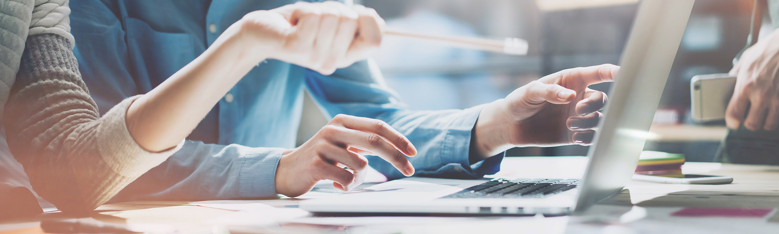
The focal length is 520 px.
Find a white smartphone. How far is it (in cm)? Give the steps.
Pixel: (684, 178)
Endpoints: (633, 177), (732, 180)
Size in pixels = √((732 - 633)² + (180 - 177)²) = 99 px
Actual size ≈ 11.2 cm
Depth = focal length × actual size / size in pixels = 520 × 11.2 / 99 = 58.8 cm
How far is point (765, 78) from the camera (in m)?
0.91
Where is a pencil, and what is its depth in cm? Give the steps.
Pixel: (468, 41)
Endpoints: (384, 32), (526, 49)
Size in pixels = √((526 - 384)² + (49 - 32)²) = 143 px
Actual size ≈ 16.9 cm
Depth = focal length × actual size / size in pixels = 520 × 16.9 / 143 = 61.5 cm
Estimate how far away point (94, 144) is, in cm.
49.0
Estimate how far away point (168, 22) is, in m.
0.67
